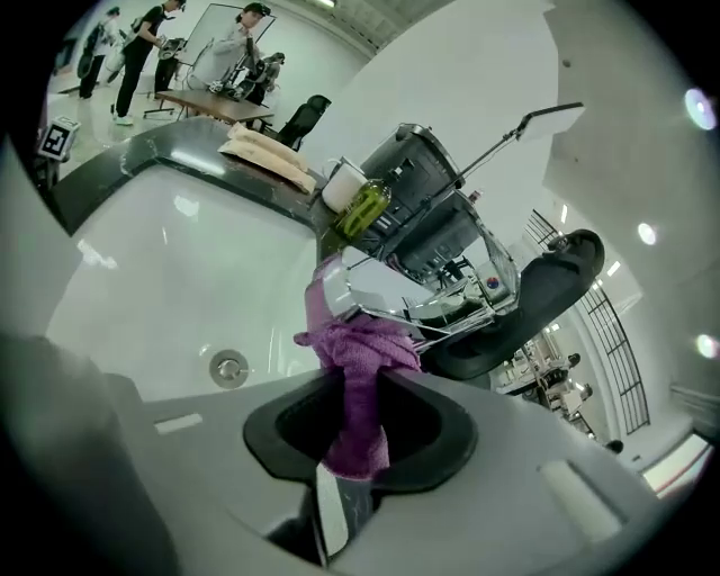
Estimate the camera's range to the cloth near (360, 350). Give it in inches. No need to be exact. Number only.
4
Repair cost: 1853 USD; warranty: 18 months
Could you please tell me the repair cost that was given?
1853 USD
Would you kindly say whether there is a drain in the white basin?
Yes, there is
Estimate the depth separation of the spot at pixel (416, 197) relative to the spot at pixel (354, 242). Give it in inches. No need to be exact. Number only.
28
Along the viewing direction, how far away is the spot at pixel (394, 154)? Give it in inches. No need to be exact. Number only.
35
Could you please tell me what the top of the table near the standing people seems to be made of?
Wood, it seems
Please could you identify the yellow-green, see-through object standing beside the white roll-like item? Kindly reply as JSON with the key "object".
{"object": "bottle"}
